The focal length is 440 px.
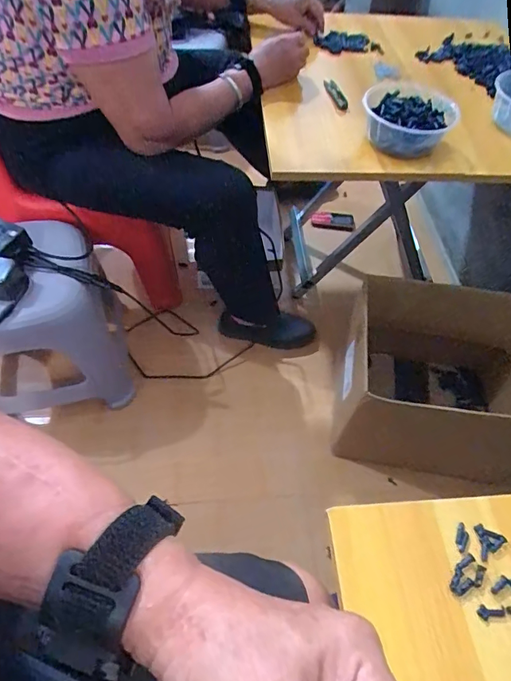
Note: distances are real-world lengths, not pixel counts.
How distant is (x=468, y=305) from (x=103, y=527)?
90.1 cm

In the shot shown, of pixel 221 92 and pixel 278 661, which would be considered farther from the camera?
pixel 221 92

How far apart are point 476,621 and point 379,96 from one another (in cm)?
70.8

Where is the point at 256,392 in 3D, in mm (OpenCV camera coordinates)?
(2, 120, 1024)

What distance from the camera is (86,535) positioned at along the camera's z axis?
0.197 meters

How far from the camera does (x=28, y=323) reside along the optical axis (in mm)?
788

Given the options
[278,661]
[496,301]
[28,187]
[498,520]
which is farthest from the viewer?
[28,187]

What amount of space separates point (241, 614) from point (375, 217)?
3.111ft

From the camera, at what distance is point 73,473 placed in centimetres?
21.3

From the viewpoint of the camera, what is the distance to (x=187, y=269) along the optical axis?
4.059ft

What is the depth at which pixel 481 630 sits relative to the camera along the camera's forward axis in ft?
1.088

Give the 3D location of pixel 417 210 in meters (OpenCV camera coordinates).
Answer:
(0.507, -0.407, 1.379)

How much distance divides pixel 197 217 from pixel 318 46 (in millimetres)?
424

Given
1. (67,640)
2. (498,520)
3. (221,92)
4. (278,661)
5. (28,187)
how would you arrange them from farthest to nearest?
1. (28,187)
2. (221,92)
3. (498,520)
4. (67,640)
5. (278,661)

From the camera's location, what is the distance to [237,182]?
0.911 m

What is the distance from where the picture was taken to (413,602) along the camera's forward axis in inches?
12.95

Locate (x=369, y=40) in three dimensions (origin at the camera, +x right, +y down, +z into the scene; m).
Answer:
(0.233, -0.615, 0.908)

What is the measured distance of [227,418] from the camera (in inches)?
39.25

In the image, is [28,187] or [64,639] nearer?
[64,639]

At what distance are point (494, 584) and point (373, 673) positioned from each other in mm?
237

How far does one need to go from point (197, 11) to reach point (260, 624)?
119.3 centimetres

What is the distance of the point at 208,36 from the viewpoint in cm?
112.8

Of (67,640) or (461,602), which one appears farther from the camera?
(461,602)
